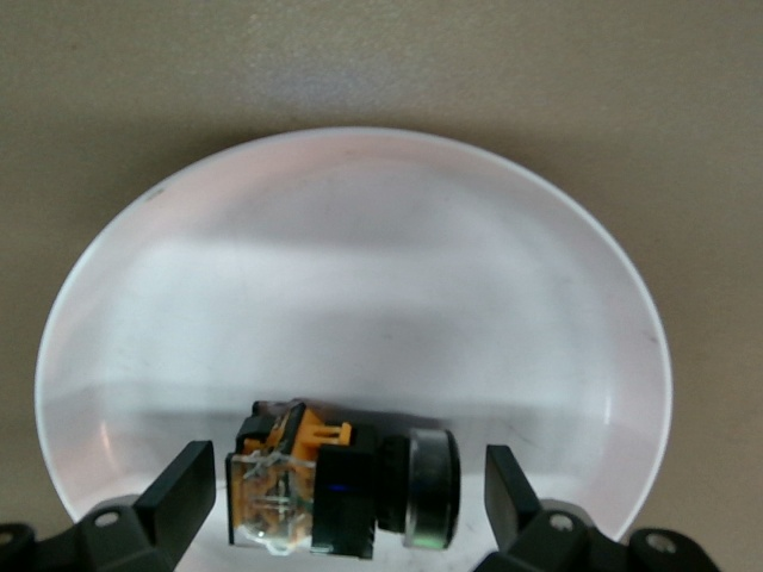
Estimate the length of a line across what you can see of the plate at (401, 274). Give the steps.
True size ~ 16.8 cm
Edges: (41, 349), (667, 349)
Size in the image = 667 - 41 = 626 px
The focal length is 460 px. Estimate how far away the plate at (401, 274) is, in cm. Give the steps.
Distance from the camera = focal length * true size / size in the image = 460 * 16.8 / 626 = 12.3 cm
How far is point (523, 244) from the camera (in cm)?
13.2
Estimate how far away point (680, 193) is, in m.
0.13
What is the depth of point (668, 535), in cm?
9.7
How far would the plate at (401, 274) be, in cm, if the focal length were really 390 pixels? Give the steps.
Distance from the camera = focal length * true size / size in the image = 390 * 16.8 / 626 = 10.5 cm
